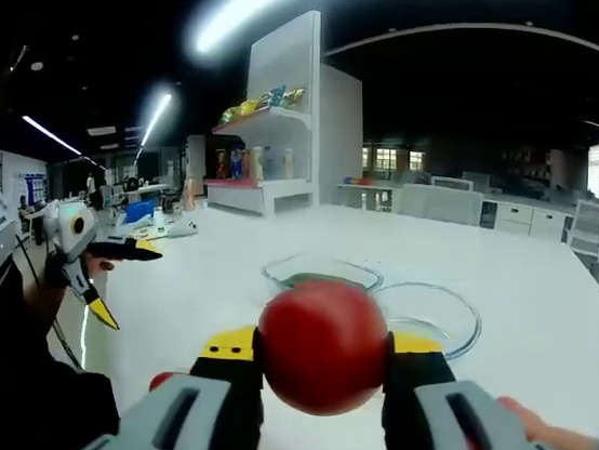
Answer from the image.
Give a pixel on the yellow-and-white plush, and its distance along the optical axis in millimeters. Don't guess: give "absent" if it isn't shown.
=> absent
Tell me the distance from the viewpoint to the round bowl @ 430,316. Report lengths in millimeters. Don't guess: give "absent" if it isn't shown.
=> 286 mm.
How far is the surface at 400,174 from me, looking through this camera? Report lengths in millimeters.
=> 3595 mm.
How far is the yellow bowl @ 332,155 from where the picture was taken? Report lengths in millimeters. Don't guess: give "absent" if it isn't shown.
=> absent
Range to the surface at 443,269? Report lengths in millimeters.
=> 470 mm.
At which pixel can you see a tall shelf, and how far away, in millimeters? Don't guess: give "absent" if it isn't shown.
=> 274,121, 1179 mm
